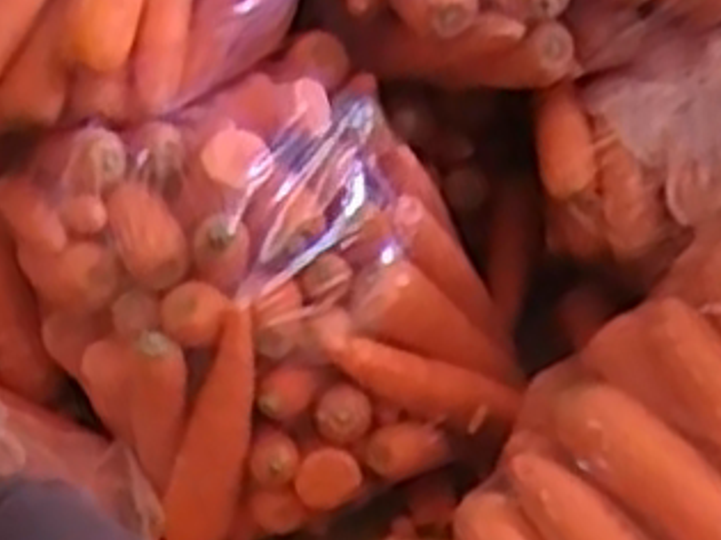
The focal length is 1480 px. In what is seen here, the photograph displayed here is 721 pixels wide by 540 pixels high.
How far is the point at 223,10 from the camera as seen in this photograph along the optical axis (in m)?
1.062

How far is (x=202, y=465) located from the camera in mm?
1092

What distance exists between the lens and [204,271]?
1.023 meters

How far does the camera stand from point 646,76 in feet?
3.838

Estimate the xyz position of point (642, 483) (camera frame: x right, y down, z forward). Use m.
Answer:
(0.178, 0.138, 0.983)

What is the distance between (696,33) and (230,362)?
427 millimetres

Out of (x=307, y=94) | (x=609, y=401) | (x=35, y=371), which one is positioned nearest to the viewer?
(x=609, y=401)

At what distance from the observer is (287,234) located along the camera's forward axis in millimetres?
1038

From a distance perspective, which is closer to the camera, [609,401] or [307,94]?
[609,401]

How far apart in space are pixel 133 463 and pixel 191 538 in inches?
2.86

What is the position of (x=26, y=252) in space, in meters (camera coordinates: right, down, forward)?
(-0.255, -0.014, 1.116)

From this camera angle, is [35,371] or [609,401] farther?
[35,371]

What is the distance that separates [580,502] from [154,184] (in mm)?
361

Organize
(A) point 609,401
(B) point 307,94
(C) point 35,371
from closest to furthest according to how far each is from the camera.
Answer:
1. (A) point 609,401
2. (B) point 307,94
3. (C) point 35,371

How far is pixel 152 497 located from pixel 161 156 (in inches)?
10.31

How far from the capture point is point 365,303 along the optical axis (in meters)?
1.085

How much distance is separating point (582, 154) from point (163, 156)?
1.040 feet

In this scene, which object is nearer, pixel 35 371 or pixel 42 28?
pixel 42 28

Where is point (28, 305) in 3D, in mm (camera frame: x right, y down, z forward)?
(-273, 28, 1203)

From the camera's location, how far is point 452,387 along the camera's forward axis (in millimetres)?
1088

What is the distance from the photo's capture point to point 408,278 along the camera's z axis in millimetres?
1082

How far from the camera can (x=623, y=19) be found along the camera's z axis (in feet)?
3.667

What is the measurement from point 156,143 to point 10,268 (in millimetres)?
209
